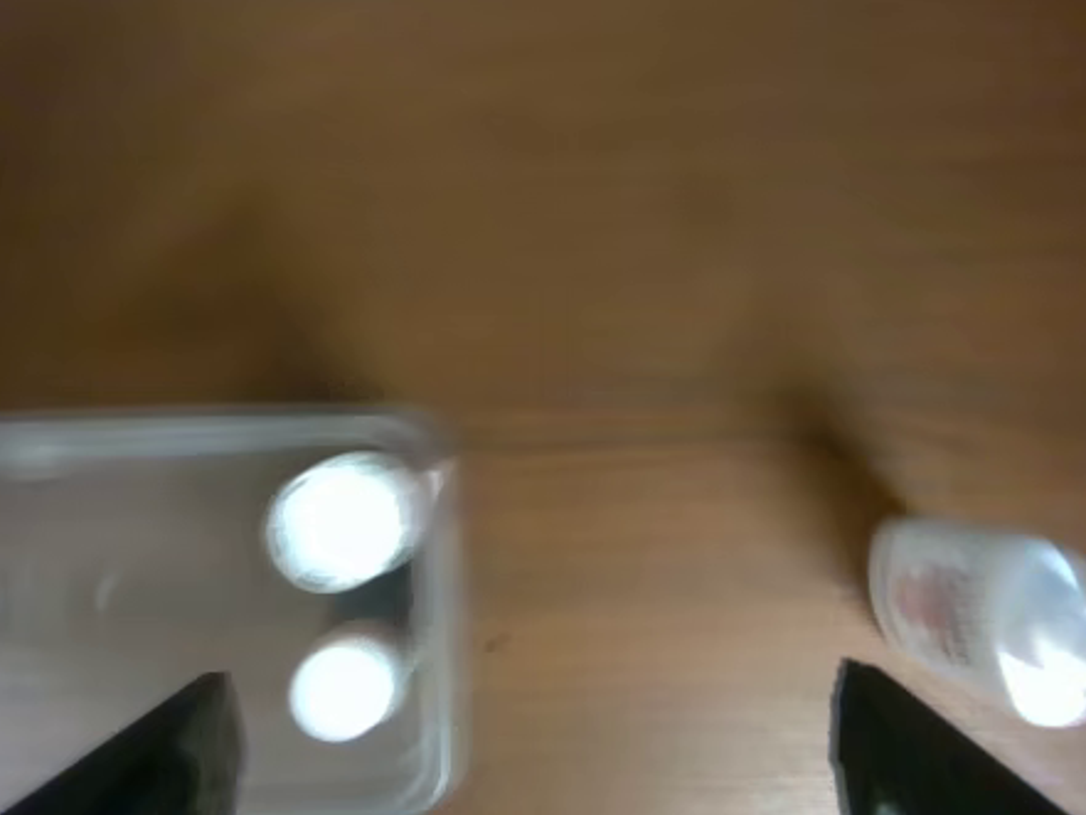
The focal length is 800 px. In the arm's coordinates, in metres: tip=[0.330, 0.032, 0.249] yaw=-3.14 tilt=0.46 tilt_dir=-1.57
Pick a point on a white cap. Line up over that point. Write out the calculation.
White cap: pixel (350, 675)
Where the gripper would land: (506, 523)
Error right in the picture ≈ -0.047 m
Error up in the picture ≈ -0.037 m
Picture right, in the arm's axes = (cos(yaw), sin(yaw)) = (cos(-3.14), sin(-3.14)) = (-1.000, -0.002)
Picture up, in the arm's axes = (-sin(yaw), cos(yaw)) = (0.002, -1.000)
Move = error right × picture right + error up × picture up = -0.047 × (-1.000, -0.002) + (-0.037) × (0.002, -1.000) = (0.047, 0.037) m
New position = tip + move = (0.330, 0.032) + (0.047, 0.037) = (0.377, 0.069) m
Length of the move = √(0.047² + 0.037²) = 0.060 m
Lined up before moving (within 0.02 m)? 0.060 ≥ 0.02, so no
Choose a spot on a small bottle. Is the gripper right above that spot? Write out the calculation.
Small bottle: pixel (996, 609)
Where the gripper would land: (506, 523)
Error right in the picture ≈ 0.162 m
Error up in the picture ≈ -0.019 m
Picture right, in the arm's axes = (cos(yaw), sin(yaw)) = (cos(-3.14), sin(-3.14)) = (-1.000, -0.002)
Picture up, in the arm's axes = (-sin(yaw), cos(yaw)) = (0.002, -1.000)
Move = error right × picture right + error up × picture up = 0.162 × (-1.000, -0.002) + (-0.019) × (0.002, -1.000) = (-0.162, 0.019) m
New position = tip + move = (0.330, 0.032) + (-0.162, 0.019) = (0.168, 0.051) m
Length of the move = √((-0.162)² + 0.019²) = 0.163 m
Lined up (within 0.02 m)? 0.163 ≥ 0.02, so no
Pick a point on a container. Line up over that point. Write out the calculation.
Container: pixel (1, 572)
Where the gripper would land: (506, 523)
Error right in the picture ≈ -0.227 m
Error up in the picture ≈ -0.026 m
Picture right, in the arm's axes = (cos(yaw), sin(yaw)) = (cos(-3.14), sin(-3.14)) = (-1.000, -0.002)
Picture up, in the arm's axes = (-sin(yaw), cos(yaw)) = (0.002, -1.000)
Move = error right × picture right + error up × picture up = -0.227 × (-1.000, -0.002) + (-0.026) × (0.002, -1.000) = (0.227, 0.026) m
New position = tip + move = (0.330, 0.032) + (0.227, 0.026) = (0.557, 0.058) m
Length of the move = √(0.227² + 0.026²) = 0.228 m
Lined up before moving (within 0.02 m)? 0.228 ≥ 0.02, so no
